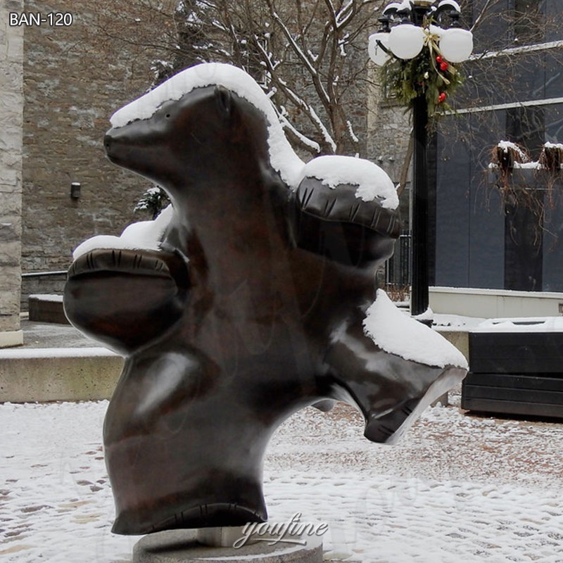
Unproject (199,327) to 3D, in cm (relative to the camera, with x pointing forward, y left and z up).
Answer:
(306, 29, -16)

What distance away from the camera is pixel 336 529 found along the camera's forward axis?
3.95 m

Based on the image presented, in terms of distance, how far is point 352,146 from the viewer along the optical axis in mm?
18234

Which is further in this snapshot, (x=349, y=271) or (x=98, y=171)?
(x=98, y=171)

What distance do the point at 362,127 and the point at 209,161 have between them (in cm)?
1736

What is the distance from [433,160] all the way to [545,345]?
9.15 meters

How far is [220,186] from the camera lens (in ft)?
9.96

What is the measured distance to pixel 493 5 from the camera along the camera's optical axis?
14945mm

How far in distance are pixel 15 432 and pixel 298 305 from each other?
12.9 feet

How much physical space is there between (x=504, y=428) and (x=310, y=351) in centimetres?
425

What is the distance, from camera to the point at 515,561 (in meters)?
3.52

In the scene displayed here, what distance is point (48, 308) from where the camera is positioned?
1559cm

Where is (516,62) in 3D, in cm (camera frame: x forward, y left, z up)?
(1428, -389, 362)

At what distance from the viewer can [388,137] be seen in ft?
77.5

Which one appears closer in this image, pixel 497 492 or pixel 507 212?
pixel 497 492

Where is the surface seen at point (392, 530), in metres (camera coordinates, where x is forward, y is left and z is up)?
(3.96, -0.51, -1.14)

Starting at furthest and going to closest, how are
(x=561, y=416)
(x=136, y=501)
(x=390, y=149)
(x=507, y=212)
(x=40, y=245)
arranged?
(x=390, y=149) → (x=40, y=245) → (x=507, y=212) → (x=561, y=416) → (x=136, y=501)

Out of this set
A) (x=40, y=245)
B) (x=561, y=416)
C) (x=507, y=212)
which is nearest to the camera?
(x=561, y=416)

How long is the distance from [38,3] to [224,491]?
17.2 meters

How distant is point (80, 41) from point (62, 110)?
1.58 m

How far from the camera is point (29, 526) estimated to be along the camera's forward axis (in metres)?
3.97

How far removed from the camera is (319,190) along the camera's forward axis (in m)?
2.90
